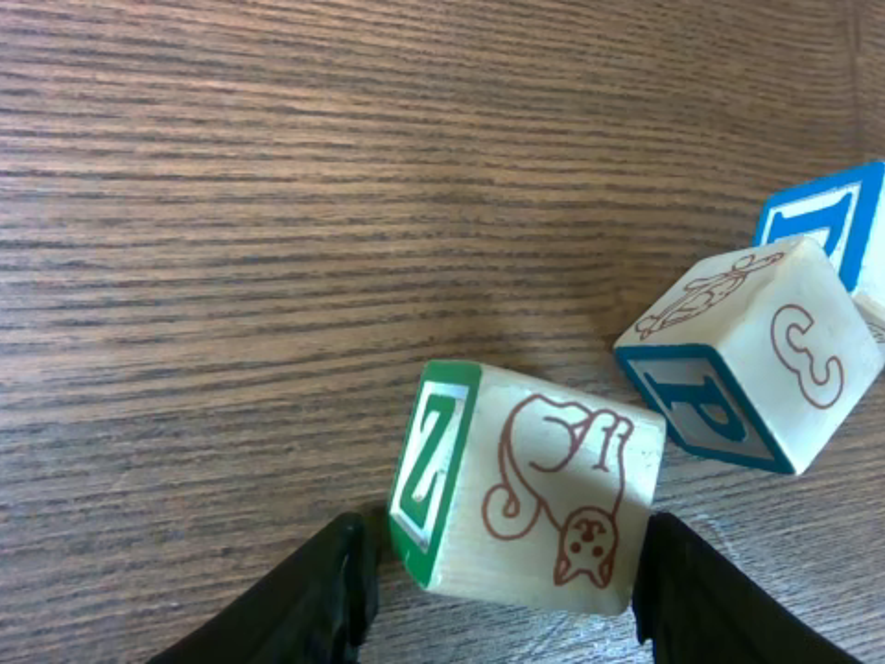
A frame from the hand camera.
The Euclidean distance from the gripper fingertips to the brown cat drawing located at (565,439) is 2 centimetres.
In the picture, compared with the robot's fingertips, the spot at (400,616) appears lower.
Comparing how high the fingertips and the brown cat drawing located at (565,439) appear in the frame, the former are lower.
